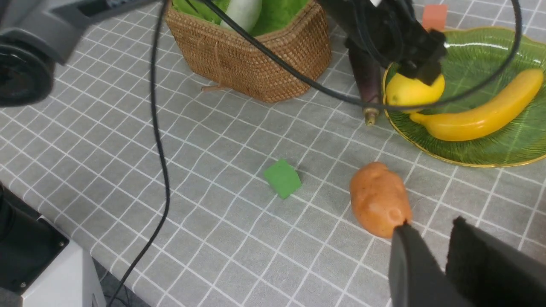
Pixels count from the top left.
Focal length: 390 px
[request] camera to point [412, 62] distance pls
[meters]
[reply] 0.390 meters
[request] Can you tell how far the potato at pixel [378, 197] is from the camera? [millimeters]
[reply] 448 millimeters
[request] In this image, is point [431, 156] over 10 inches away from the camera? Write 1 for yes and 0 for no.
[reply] 1
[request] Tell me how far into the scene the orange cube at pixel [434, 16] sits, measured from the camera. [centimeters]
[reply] 63.1 centimeters
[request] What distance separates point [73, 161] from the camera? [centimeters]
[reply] 67.1 centimeters
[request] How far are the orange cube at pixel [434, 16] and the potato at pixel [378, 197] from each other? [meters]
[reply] 0.359 meters
